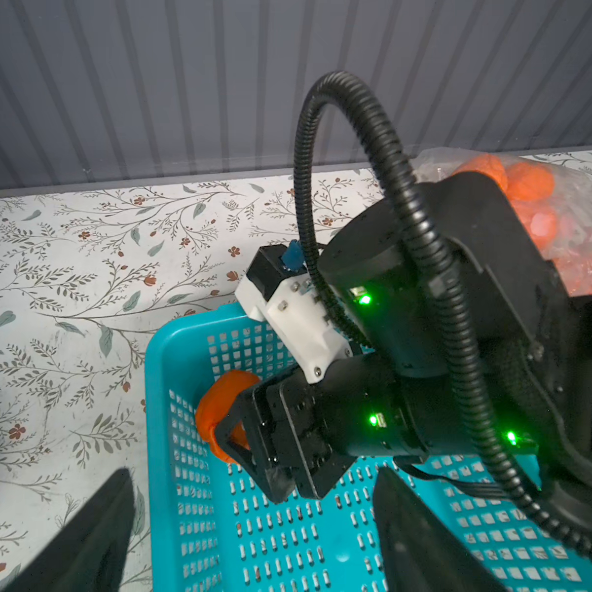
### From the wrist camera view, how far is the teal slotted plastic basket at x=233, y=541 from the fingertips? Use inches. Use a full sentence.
The gap from the gripper tips to the teal slotted plastic basket at x=233, y=541 is around 9.3 inches.

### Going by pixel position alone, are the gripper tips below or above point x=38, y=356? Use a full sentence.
The gripper tips appear below point x=38, y=356 in the camera image.

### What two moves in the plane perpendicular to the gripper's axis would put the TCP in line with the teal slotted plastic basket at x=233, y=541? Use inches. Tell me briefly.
Shift 0.6 inches left and 8.4 inches down.

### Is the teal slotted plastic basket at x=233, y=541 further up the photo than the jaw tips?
No.

